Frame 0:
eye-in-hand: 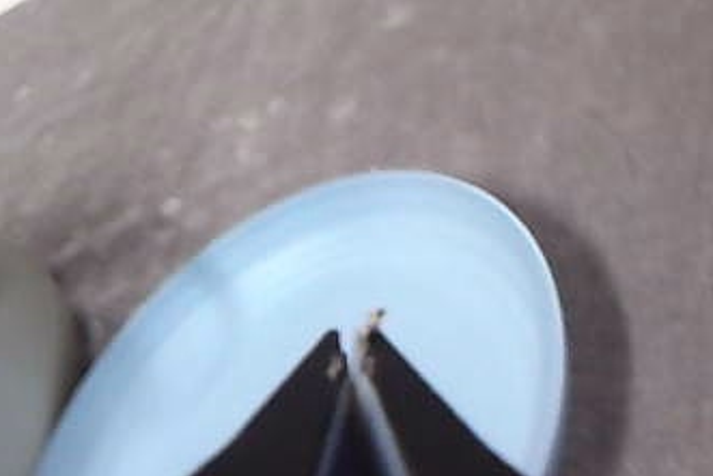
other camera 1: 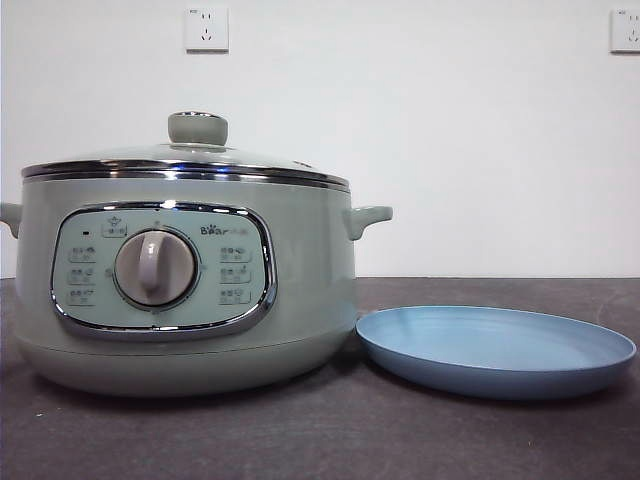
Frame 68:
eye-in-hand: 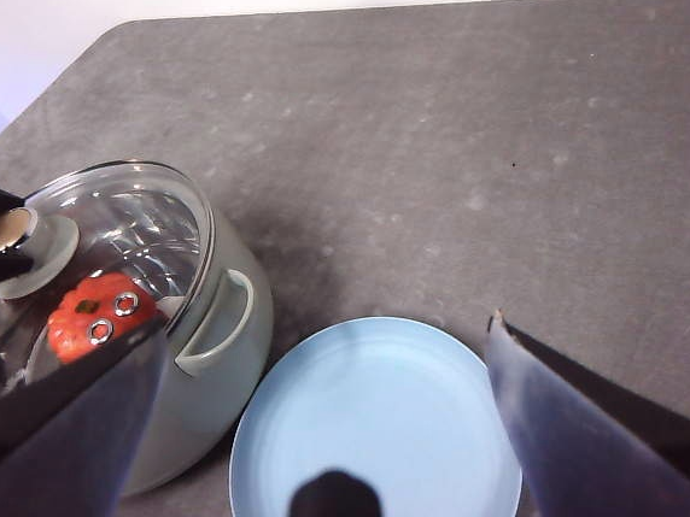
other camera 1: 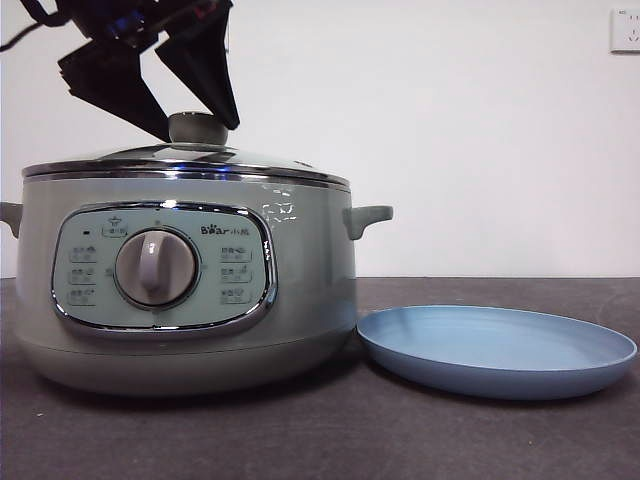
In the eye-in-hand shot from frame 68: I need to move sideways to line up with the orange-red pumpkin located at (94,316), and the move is seventeen centimetres left.
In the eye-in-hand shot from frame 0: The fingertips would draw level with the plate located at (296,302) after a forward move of twenty centimetres.
